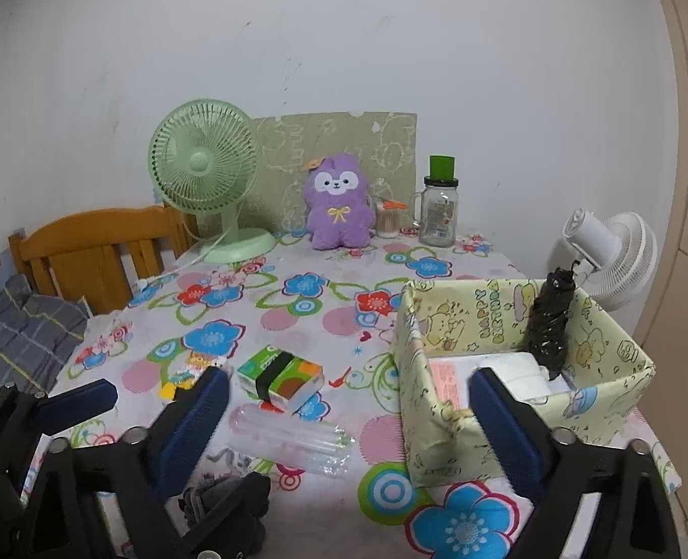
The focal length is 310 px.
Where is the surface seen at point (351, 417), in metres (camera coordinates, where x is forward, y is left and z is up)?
(0.261, -0.007, -0.124)

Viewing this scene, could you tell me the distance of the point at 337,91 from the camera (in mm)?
613

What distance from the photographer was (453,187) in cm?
57.0

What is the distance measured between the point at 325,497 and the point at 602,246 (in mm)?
796

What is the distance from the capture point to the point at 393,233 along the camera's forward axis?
686 mm

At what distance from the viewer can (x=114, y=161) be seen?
2.128 ft

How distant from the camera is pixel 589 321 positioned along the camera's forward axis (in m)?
0.228

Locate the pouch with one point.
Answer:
(222, 493)

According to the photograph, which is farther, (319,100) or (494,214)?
(494,214)

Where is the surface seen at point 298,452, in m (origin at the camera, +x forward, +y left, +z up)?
(0.228, 0.038, -0.143)

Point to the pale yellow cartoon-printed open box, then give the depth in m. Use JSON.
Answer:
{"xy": [603, 387], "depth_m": 0.138}

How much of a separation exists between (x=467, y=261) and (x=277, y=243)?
1.335ft

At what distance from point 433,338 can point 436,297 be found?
0.045 metres

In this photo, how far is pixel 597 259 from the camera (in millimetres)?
595

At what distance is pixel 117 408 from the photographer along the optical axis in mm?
253

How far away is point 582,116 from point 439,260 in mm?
646

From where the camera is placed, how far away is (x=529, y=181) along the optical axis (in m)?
0.689

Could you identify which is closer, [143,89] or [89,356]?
[89,356]

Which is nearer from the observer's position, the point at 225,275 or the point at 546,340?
the point at 546,340
